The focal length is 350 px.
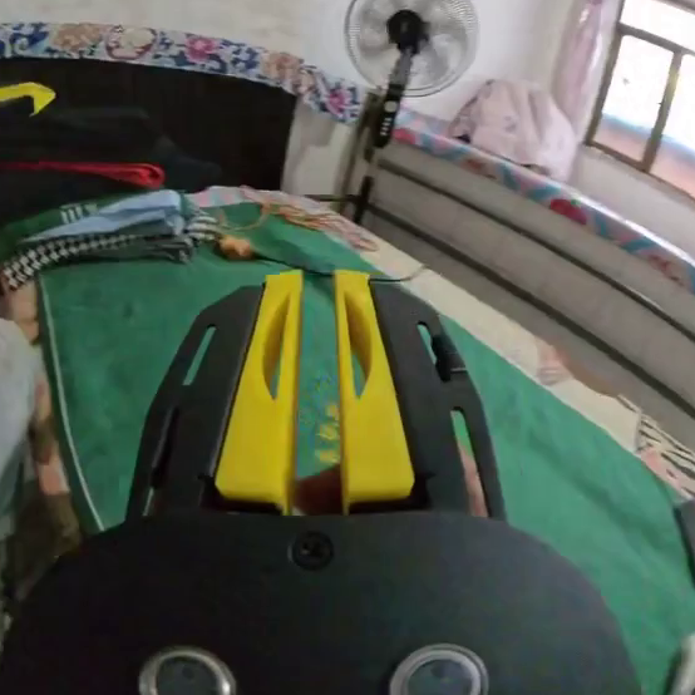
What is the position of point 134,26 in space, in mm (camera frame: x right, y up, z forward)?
(-790, 1161, 793)

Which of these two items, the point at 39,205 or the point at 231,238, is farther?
the point at 231,238

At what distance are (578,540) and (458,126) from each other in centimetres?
281.8

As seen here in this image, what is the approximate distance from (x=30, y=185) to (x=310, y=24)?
1.504 metres

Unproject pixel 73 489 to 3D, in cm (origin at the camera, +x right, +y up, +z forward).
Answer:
(-35.6, -20.7, 36.8)

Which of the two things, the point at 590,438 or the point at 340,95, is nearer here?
the point at 590,438

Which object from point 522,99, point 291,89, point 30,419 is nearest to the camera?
point 30,419

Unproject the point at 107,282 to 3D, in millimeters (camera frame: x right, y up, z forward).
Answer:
(-550, 131, 682)

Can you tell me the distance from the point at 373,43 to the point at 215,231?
1.059 metres

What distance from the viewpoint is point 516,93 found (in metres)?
2.138

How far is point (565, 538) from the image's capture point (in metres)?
0.496

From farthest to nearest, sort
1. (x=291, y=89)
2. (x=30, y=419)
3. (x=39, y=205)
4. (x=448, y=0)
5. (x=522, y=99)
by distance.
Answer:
(x=522, y=99)
(x=291, y=89)
(x=448, y=0)
(x=39, y=205)
(x=30, y=419)

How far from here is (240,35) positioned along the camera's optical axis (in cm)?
107.8

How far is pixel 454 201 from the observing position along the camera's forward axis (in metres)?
1.626

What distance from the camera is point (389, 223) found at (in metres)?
1.936

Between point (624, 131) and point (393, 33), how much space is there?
310.7 cm

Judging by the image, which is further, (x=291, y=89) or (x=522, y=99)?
(x=522, y=99)

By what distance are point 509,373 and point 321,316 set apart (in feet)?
1.555

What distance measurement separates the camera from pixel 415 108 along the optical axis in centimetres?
202.4

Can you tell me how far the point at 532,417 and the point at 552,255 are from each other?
39.66 inches

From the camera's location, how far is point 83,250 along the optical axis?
665mm

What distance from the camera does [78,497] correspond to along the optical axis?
362 mm

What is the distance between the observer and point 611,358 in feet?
4.387
